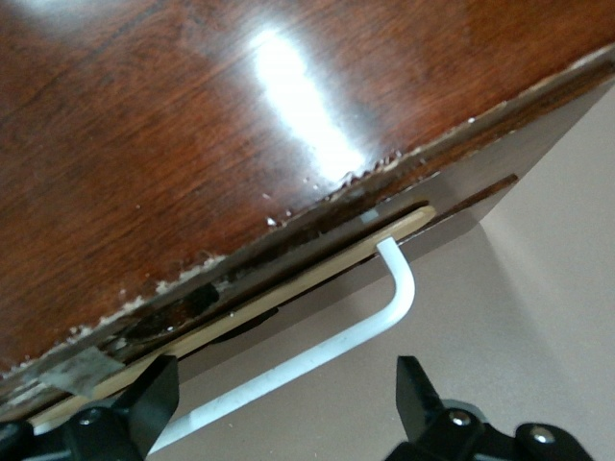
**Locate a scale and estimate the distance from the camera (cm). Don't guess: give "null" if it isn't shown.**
null

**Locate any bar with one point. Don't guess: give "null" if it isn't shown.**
(x=262, y=382)

